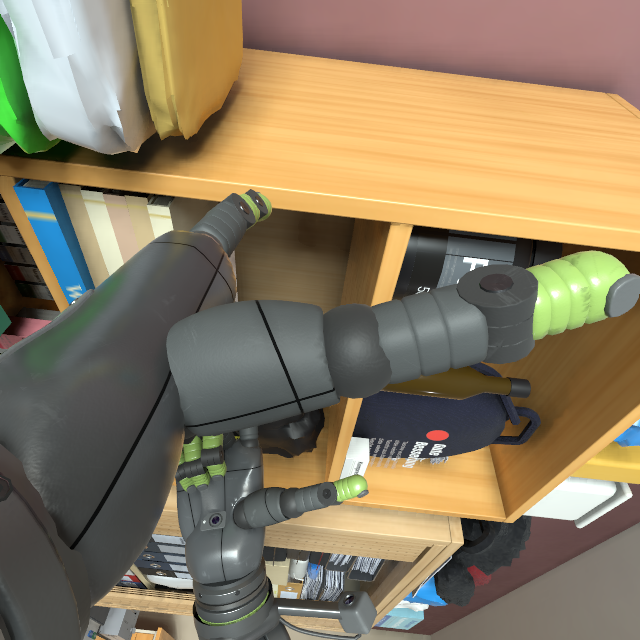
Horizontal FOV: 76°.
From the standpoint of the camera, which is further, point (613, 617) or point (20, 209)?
point (613, 617)

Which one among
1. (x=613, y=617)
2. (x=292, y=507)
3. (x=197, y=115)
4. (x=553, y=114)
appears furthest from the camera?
(x=613, y=617)

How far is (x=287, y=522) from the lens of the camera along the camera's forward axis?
2.247 feet

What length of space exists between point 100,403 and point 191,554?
0.313 meters

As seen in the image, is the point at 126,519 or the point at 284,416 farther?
the point at 284,416

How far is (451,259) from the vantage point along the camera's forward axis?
367 millimetres

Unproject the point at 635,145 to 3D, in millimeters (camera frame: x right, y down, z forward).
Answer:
(332, -184, 431)

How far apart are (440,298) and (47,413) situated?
7.8 cm

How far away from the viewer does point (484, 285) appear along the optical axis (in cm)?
9.1

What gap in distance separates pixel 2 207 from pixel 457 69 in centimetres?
70.8

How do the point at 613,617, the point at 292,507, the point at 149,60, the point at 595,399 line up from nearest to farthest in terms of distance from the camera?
the point at 149,60, the point at 292,507, the point at 595,399, the point at 613,617

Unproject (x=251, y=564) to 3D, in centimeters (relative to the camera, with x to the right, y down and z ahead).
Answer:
(-5.5, 19.6, 32.8)

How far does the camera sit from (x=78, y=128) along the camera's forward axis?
0.231 metres

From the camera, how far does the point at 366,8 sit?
1.749ft

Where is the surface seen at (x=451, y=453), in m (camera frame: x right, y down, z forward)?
(0.218, 0.222, 0.680)

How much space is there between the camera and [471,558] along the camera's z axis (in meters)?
0.844

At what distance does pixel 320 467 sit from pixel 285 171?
22.20 inches

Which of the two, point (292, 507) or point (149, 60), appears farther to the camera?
point (292, 507)

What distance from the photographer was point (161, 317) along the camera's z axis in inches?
3.77

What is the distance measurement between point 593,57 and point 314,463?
2.442 ft

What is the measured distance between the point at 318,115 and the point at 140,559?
1200 mm

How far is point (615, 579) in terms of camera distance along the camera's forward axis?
1699mm

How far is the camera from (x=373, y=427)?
0.624m
